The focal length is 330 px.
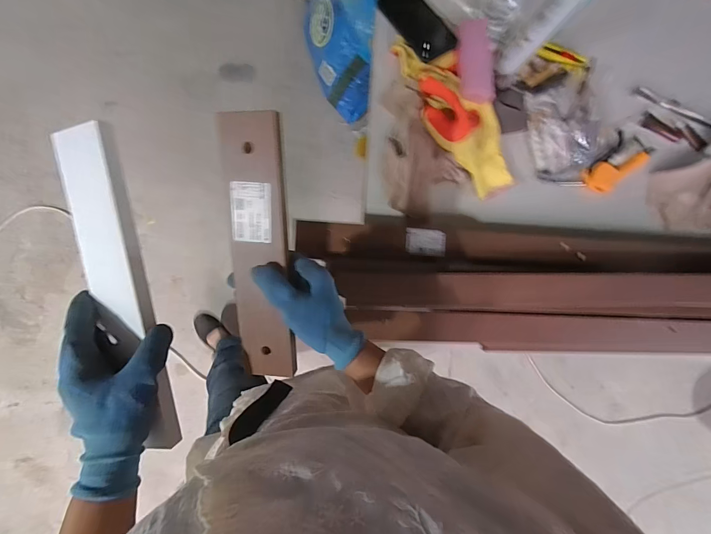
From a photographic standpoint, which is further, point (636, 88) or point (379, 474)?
point (636, 88)

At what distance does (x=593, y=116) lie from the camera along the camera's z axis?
61.2 cm

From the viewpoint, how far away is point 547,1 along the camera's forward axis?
1.639ft

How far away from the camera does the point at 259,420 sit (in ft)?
1.35

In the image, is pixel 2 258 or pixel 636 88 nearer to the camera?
pixel 636 88

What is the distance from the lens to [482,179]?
0.61 m

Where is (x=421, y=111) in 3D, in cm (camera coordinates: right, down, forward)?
(11.7, -27.4, 58.2)

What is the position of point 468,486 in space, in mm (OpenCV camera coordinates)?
(75, 145, 219)

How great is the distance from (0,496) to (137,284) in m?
1.89

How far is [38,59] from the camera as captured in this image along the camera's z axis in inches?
60.30

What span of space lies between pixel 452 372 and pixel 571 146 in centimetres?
108.3

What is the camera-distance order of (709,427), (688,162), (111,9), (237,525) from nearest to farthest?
(237,525)
(688,162)
(111,9)
(709,427)

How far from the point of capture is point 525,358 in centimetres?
151.6

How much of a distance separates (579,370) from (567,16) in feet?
5.33

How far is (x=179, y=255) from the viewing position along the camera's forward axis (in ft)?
4.57

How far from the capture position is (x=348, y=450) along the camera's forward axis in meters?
0.26

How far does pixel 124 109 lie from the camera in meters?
1.44

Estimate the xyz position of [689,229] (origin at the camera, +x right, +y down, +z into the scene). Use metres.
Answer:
(0.744, -0.083, 0.736)

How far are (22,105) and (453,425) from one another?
188.6 centimetres

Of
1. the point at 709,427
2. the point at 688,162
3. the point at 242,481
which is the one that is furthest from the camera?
the point at 709,427

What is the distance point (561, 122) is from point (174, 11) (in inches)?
75.18

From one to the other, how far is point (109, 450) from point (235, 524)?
164 mm

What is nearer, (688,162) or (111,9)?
(688,162)
